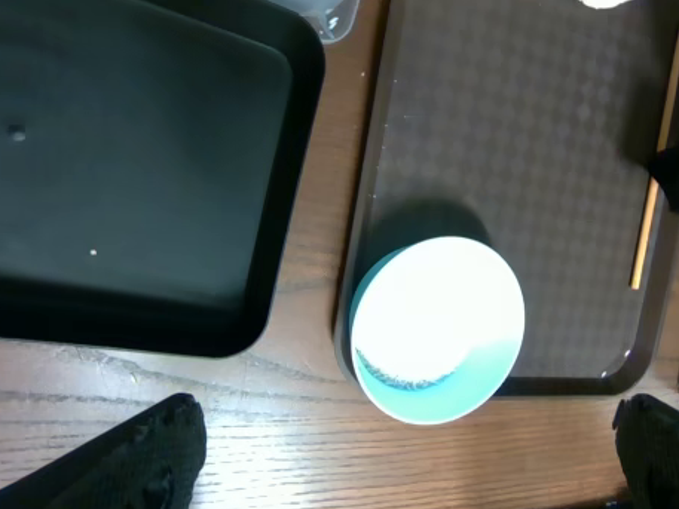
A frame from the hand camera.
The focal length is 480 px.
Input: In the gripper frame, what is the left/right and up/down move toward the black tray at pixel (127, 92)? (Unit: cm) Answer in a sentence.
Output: Go 14.9 cm to the left and 3.5 cm up.
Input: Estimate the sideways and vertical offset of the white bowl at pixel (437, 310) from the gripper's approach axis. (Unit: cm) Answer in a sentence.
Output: The sideways and vertical offset from the gripper's axis to the white bowl at pixel (437, 310) is 2.0 cm to the right and 11.2 cm down.
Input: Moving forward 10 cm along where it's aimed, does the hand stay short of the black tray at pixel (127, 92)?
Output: yes
